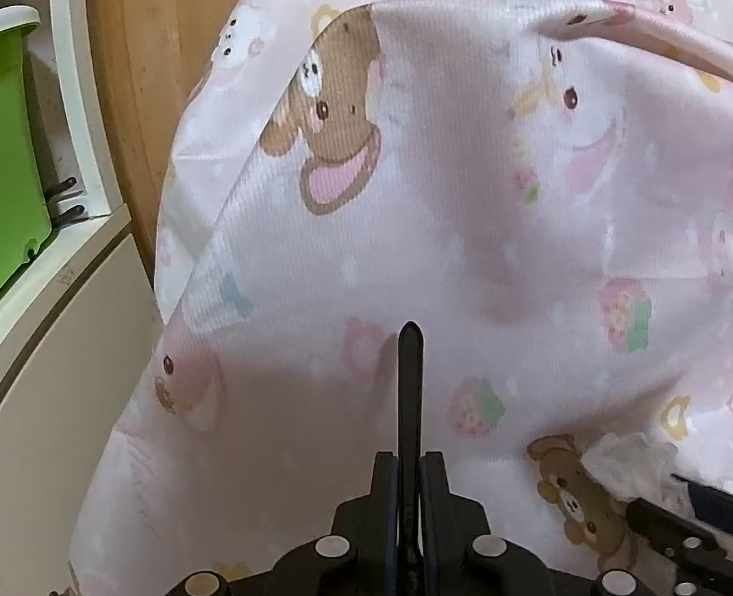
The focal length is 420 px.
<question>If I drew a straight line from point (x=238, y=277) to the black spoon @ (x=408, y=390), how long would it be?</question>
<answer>about 6.6 cm</answer>
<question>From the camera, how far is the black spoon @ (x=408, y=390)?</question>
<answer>about 13.2 cm</answer>
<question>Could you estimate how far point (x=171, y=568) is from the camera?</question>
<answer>about 14.6 cm</answer>
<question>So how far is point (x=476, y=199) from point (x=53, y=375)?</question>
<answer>about 41.3 cm</answer>
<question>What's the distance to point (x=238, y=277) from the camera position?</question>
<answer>about 13.3 cm</answer>
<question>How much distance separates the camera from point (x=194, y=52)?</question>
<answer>about 46.9 cm</answer>
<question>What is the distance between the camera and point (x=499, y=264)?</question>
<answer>about 15.5 cm</answer>
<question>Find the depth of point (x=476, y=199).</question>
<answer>about 14.3 cm</answer>
